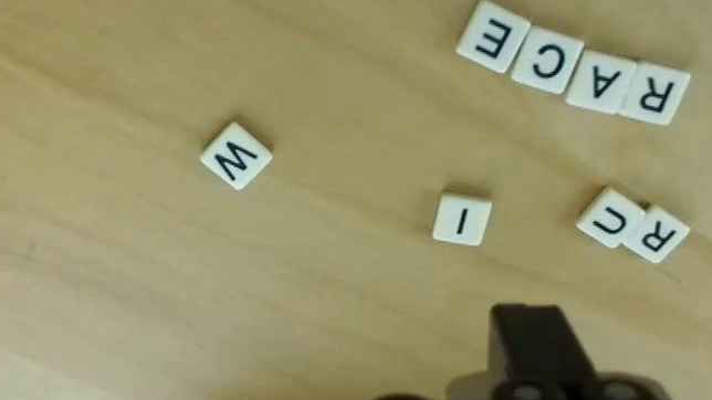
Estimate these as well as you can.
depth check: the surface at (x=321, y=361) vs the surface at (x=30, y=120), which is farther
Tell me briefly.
Probably the surface at (x=321, y=361).
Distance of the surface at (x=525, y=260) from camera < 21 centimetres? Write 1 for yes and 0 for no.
0
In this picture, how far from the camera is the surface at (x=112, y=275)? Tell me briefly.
It's 31.9 centimetres away.
